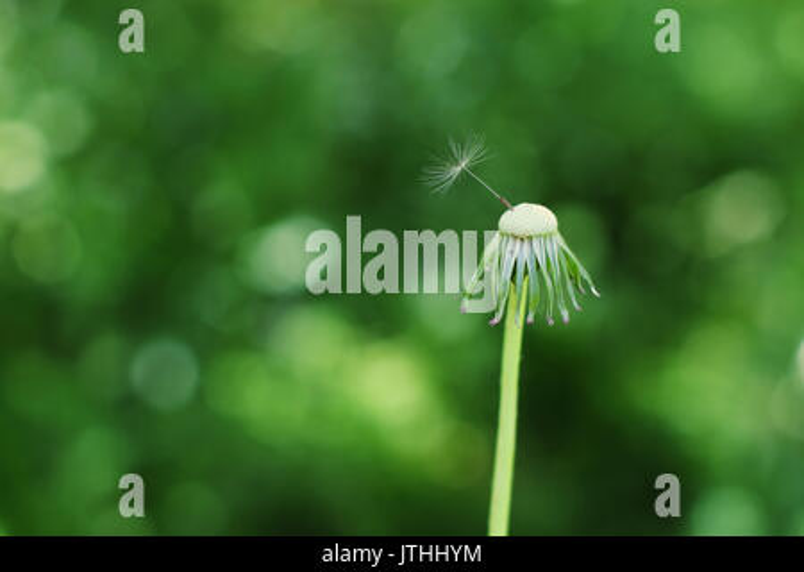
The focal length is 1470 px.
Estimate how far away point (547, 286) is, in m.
0.340
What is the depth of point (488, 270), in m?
0.337
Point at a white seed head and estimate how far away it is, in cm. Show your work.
Position in the image: (527, 220)
Edge pixels: (501, 220), (556, 220)
Apparent size = 556 - 501 = 55 px
Physical size: about 1.2 cm
Depth = focal length * physical size / apparent size = 1470 * 1.2 / 55 = 32.1 cm
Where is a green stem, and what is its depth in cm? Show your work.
Position in the image: (506, 417)
Edge pixels: (497, 535), (511, 285)
Apparent size = sqrt((511 - 497)^2 + (535 - 285)^2) = 250 px
Physical size: about 5.6 cm
Depth = focal length * physical size / apparent size = 1470 * 5.6 / 250 = 32.9 cm
